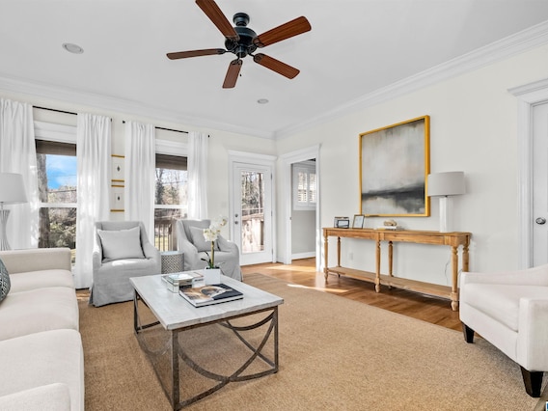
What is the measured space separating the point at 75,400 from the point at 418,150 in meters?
3.88

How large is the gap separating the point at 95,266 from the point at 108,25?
7.76 ft

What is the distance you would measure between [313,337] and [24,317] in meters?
1.89

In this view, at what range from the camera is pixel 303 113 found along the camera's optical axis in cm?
489

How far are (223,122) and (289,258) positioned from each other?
2.89m

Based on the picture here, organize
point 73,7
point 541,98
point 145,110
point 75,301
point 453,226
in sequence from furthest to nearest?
point 145,110 > point 453,226 > point 541,98 > point 73,7 > point 75,301

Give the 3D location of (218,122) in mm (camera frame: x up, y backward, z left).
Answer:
(1502, -5198, 1008)

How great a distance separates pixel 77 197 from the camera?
3.83m

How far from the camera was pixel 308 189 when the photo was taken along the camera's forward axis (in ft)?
21.7

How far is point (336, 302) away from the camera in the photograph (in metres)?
3.26

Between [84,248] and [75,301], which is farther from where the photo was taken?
[84,248]

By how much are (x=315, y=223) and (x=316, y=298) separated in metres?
3.51

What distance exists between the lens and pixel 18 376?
36.7 inches

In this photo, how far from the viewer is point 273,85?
12.4 feet

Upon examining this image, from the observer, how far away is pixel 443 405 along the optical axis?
5.11 ft

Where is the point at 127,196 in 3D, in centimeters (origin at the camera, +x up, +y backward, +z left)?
(14, -419, 216)

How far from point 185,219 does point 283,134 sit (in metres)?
2.61

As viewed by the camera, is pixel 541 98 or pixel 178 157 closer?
pixel 541 98

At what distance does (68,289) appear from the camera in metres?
2.05

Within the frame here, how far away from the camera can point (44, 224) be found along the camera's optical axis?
3.71m

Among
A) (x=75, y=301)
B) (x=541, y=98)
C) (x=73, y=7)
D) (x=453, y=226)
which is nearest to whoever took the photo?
(x=75, y=301)

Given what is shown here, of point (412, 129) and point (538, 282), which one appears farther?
point (412, 129)

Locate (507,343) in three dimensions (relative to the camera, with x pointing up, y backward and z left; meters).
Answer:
(-0.82, -1.80, -1.39)
